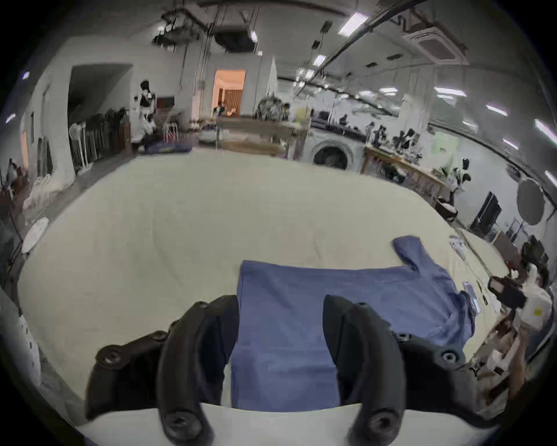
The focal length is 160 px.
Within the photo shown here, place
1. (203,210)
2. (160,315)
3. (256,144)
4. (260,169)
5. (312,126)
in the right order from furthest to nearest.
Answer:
(256,144)
(312,126)
(260,169)
(203,210)
(160,315)

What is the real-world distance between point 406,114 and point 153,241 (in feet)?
25.478

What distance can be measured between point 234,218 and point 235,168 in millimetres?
375

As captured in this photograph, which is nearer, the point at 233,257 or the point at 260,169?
the point at 233,257

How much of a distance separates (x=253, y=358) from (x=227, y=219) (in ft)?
1.025

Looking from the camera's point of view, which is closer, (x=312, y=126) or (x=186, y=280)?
(x=186, y=280)

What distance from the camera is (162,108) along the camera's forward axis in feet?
10.533

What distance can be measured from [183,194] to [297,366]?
20.13 inches

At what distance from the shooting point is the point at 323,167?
3.197ft

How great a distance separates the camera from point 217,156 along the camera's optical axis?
0.791 metres

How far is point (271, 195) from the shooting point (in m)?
0.543

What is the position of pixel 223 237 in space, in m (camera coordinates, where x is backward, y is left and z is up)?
(-0.355, 0.123, -0.030)

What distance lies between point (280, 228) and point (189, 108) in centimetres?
613.1

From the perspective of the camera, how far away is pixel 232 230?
37.6 centimetres

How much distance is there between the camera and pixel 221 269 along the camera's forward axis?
0.290 m

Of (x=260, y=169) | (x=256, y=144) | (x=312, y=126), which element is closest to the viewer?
(x=260, y=169)

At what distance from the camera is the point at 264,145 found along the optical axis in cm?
176.7

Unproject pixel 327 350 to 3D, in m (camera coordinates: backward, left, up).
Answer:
(-0.202, -0.076, -0.198)

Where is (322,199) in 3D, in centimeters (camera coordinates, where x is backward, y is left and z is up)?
(-60.0, -16.3, 9.1)

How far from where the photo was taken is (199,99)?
14.135ft

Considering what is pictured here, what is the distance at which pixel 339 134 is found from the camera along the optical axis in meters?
1.286

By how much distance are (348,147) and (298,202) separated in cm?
119.5
